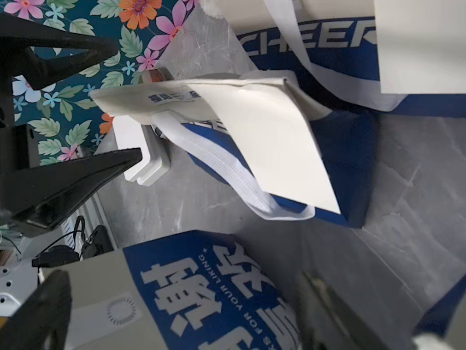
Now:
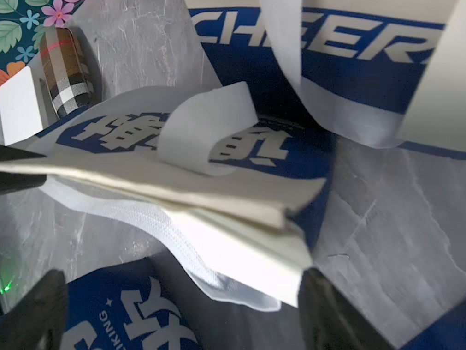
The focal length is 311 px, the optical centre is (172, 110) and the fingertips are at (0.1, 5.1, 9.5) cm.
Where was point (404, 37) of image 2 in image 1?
[370, 27]
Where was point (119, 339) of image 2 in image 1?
[214, 273]
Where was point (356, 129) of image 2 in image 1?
[373, 99]
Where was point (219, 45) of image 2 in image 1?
[260, 56]
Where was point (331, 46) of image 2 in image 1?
[331, 42]
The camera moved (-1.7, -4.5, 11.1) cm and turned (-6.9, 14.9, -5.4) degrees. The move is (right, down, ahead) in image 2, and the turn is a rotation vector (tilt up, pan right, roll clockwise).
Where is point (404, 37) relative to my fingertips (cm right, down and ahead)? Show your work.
Same point in image 1: (370, 27)
Lens distortion: small
With the camera's turn undone = (370, 27) rotated by (6.9, -14.9, 5.4) degrees = (283, 12)
Shift in x = 283 - 404 = -121 px
Pixels from centre = 283 - 172 = 111 px
Depth = (focal length · move right - pixels from centre · move ahead) / shift = (311 · (-1.7) - 111 · 11.1) / (-121) = (-528.7 - 1232.1) / (-121) = -1760.8 / (-121) = 14.6 cm
Right of the camera ≈ 10.9 cm
Down from the camera ≈ -3.1 cm
Offset = (right, down, depth) - fingertips = (10.9, -3.1, 14.6) - (0.1, 5.1, 9.5) = (10.8, -8.2, 5.1) cm
Between the fingers? no
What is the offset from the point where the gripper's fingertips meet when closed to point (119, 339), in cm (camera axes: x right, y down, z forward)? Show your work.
Same point in image 1: (214, 273)
Lens distortion: small
With the camera's turn undone = (214, 273) rotated by (6.9, -14.9, 5.4) degrees = (119, 228)
Shift in y = 228 - 339 = -111 px
Pixels from centre = 228 - 110 = 118 px
Depth = (focal length · move down - pixels from centre · move ahead) / shift = (311 · (-4.5) - 118 · 11.1) / (-111) = (-1399.5 - 1309.8) / (-111) = -2709.3 / (-111) = 24.4 cm
Right of the camera ≈ -4.2 cm
Down from the camera ≈ 16.8 cm
Offset = (right, down, depth) - fingertips = (-4.2, 16.8, 24.4) - (0.1, 5.1, 9.5) = (-4.3, 11.7, 14.9) cm
Between the fingers? no
